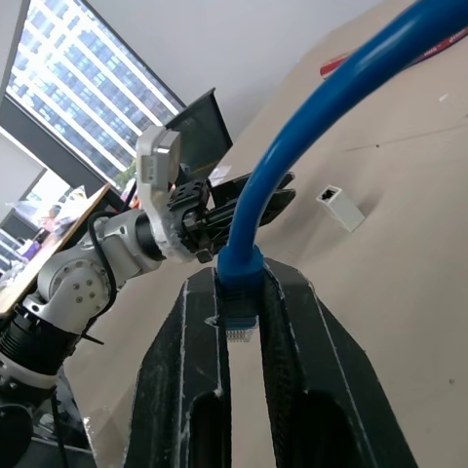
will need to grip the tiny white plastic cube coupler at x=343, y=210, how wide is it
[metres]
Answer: about 0.019 m
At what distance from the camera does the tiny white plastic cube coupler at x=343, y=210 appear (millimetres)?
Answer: about 295 mm
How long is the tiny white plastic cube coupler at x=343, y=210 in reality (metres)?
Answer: about 0.039 m
